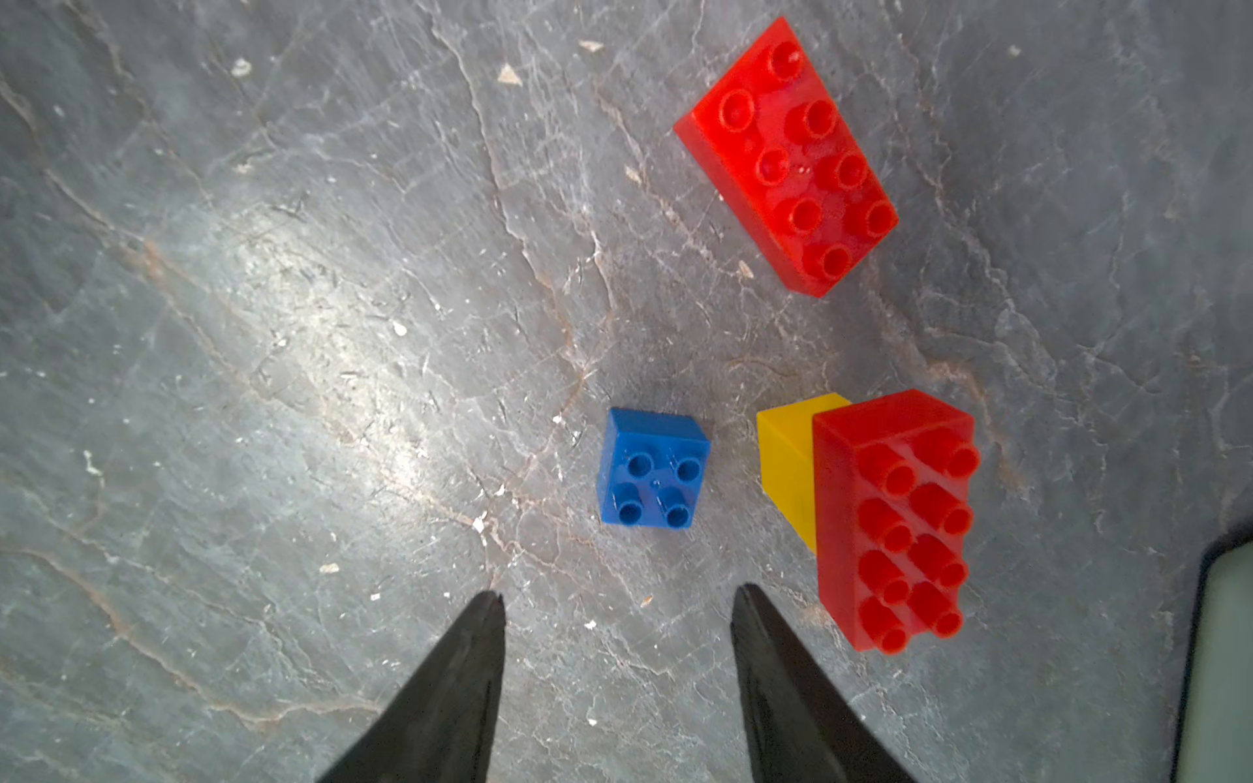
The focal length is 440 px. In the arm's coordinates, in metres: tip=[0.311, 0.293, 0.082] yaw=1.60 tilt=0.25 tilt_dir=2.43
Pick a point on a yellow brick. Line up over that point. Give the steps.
Yellow brick: pixel (785, 425)
Where the gripper would land: (589, 476)
Gap right in the picture ≈ 0.066 m
Gap up in the picture ≈ 0.019 m
Picture right, in the arm's axes = (cos(yaw), sin(yaw)) = (cos(1.60), sin(1.60)) = (-0.029, 1.000)
Picture up, in the arm's axes = (-sin(yaw), cos(yaw)) = (-1.000, -0.029)
Move = gap right * picture right + gap up * picture up = 0.066 * (-0.029, 1.000) + 0.019 * (-1.000, -0.029) = (-0.021, 0.065) m
Target = tip + move = (0.311, 0.293) + (-0.021, 0.065) = (0.290, 0.358) m
Distance to move = sqrt((-0.021)^2 + 0.065^2) = 0.068 m
Lined up before moving (within 0.02 m)? 0.068 >= 0.02, so no
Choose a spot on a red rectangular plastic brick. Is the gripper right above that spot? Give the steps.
Red rectangular plastic brick: pixel (767, 137)
Where the gripper would land: (589, 476)
Gap right in the picture ≈ 0.047 m
Gap up in the picture ≈ 0.101 m
Picture right, in the arm's axes = (cos(yaw), sin(yaw)) = (cos(1.60), sin(1.60)) = (-0.029, 1.000)
Picture up, in the arm's axes = (-sin(yaw), cos(yaw)) = (-1.000, -0.029)
Move = gap right * picture right + gap up * picture up = 0.047 * (-0.029, 1.000) + 0.101 * (-1.000, -0.029) = (-0.102, 0.044) m
Target = tip + move = (0.311, 0.293) + (-0.102, 0.044) = (0.209, 0.337) m
Distance to move = sqrt((-0.102)^2 + 0.044^2) = 0.111 m
Lined up (within 0.02 m)? 0.111 >= 0.02, so no
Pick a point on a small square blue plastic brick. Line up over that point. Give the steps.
Small square blue plastic brick: pixel (654, 455)
Where the gripper would land: (589, 476)
Gap right in the picture ≈ 0.019 m
Gap up in the picture ≈ 0.014 m
Picture right, in the arm's axes = (cos(yaw), sin(yaw)) = (cos(1.60), sin(1.60)) = (-0.029, 1.000)
Picture up, in the arm's axes = (-sin(yaw), cos(yaw)) = (-1.000, -0.029)
Move = gap right * picture right + gap up * picture up = 0.019 * (-0.029, 1.000) + 0.014 * (-1.000, -0.029) = (-0.015, 0.019) m
Target = tip + move = (0.311, 0.293) + (-0.015, 0.019) = (0.296, 0.312) m
Distance to move = sqrt((-0.015)^2 + 0.019^2) = 0.024 m
Lined up before moving (within 0.02 m)? 0.024 >= 0.02, so no
